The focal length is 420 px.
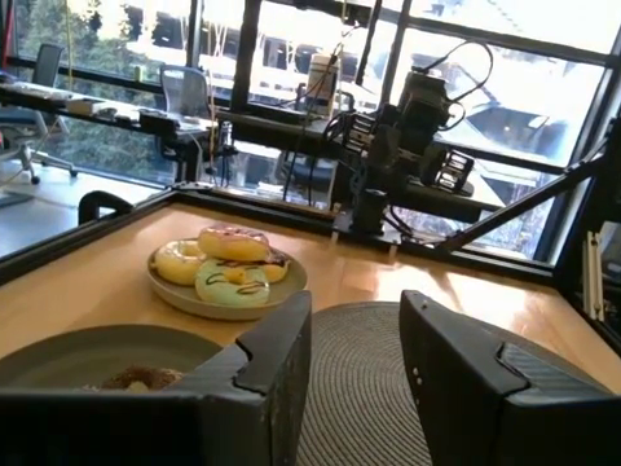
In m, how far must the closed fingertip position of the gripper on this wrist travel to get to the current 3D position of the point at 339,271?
0.509

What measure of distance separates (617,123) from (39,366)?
0.795 m

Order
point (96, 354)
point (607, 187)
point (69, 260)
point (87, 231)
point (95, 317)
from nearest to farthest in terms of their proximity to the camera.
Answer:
point (96, 354), point (95, 317), point (69, 260), point (87, 231), point (607, 187)

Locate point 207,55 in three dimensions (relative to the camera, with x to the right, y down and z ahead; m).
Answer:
(-0.740, -1.282, 3.042)

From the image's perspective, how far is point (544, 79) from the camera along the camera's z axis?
108.17 inches

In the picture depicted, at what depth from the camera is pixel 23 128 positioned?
3.585 metres

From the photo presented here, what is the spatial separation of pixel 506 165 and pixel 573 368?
106.93 inches

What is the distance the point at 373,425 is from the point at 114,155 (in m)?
3.838

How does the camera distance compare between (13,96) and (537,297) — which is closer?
(537,297)

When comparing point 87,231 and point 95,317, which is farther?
point 87,231

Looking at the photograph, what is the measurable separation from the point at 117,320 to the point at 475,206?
497mm

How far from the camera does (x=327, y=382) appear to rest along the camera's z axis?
0.372 meters

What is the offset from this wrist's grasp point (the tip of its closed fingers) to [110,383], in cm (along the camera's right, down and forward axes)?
(-16.3, 9.3, 20.6)

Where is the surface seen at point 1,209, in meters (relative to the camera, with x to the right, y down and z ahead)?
(-2.194, -0.170, 3.009)

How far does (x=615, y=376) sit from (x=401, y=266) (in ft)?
1.038

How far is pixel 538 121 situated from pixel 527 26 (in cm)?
61.1

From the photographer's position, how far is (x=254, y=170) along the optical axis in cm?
252.1

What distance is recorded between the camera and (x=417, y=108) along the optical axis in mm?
572

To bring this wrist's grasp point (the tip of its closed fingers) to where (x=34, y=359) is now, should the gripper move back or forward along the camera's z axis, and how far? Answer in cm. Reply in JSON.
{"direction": "forward", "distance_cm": 21.0}

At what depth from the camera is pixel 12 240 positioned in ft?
8.456

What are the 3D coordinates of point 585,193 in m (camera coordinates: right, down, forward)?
(0.449, -0.064, 0.668)

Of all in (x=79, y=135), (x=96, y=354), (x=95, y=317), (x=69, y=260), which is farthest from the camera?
(x=79, y=135)

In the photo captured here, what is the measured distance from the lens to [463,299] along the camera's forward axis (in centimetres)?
59.7

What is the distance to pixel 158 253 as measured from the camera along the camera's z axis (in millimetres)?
511

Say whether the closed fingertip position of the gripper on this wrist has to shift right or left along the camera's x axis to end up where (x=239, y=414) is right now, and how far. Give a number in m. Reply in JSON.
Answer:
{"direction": "left", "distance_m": 0.020}

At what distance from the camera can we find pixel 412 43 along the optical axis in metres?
2.774

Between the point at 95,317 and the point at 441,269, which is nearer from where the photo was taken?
the point at 95,317
